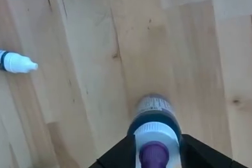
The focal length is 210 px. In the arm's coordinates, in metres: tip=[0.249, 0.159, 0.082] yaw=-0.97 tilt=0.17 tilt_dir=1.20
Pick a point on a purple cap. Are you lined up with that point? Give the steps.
Purple cap: pixel (151, 164)
Where the gripper would land: (162, 146)
Offset right in the image ≈ -0.005 m
Offset up in the image ≈ -0.002 m
Image right, in the arm's axes = (cos(yaw), sin(yaw)) = (cos(-0.97), sin(-0.97)) = (0.565, -0.825)
Image up, in the arm's axes = (-sin(yaw), cos(yaw)) = (0.825, 0.565)
Move = offset right · image right + offset up · image up = -0.005 · (0.565, -0.825) + (-0.002) · (0.825, 0.565) = (-0.004, 0.003) m
New position = tip + move = (0.249, 0.159) + (-0.004, 0.003) = (0.245, 0.162) m
Distance to move = √((-0.004)² + 0.003²) = 0.005 m
Lined up (within 0.02 m)? 0.005 < 0.02, so yes
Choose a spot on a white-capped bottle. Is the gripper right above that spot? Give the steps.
White-capped bottle: pixel (5, 60)
Where the gripper would land: (162, 146)
Offset right in the image ≈ -0.137 m
Offset up in the image ≈ 0.046 m
Image right, in the arm's axes = (cos(yaw), sin(yaw)) = (cos(-0.97), sin(-0.97)) = (0.565, -0.825)
Image up, in the arm's axes = (-sin(yaw), cos(yaw)) = (0.825, 0.565)
Move = offset right · image right + offset up · image up = -0.137 · (0.565, -0.825) + 0.046 · (0.825, 0.565) = (-0.039, 0.139) m
New position = tip + move = (0.249, 0.159) + (-0.039, 0.139) = (0.210, 0.298) m
Distance to move = √((-0.039)² + 0.139²) = 0.144 m
Lined up (within 0.02 m)? 0.144 ≥ 0.02, so no
